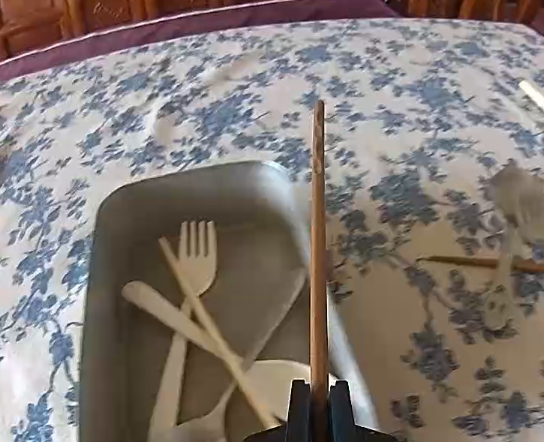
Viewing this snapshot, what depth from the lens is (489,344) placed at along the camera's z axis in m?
0.239

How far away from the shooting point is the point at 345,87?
0.492m

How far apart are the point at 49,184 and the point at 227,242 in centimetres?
20.4

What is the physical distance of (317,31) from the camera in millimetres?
647

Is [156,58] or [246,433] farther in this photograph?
[156,58]

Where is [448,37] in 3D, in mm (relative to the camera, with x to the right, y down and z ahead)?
(255, -283, 622)

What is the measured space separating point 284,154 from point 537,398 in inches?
10.84

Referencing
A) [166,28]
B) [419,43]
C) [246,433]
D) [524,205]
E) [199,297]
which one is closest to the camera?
[246,433]

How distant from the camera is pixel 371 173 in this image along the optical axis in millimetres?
368

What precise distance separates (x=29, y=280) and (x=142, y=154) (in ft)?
0.510

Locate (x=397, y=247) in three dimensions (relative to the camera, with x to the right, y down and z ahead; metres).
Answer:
(0.085, 0.017, 0.305)

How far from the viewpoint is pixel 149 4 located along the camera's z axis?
1181mm

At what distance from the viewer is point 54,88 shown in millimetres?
586

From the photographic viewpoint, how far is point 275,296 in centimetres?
27.8

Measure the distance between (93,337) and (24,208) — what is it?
0.738 ft

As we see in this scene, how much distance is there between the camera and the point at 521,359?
0.752 ft

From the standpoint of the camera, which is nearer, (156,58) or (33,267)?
(33,267)

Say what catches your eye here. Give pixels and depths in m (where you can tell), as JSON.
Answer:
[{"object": "grey metal tray", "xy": [112, 236], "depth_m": 0.278}, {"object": "brown chopstick", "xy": [317, 236]}, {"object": "cream fork", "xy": [193, 258], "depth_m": 0.290}]
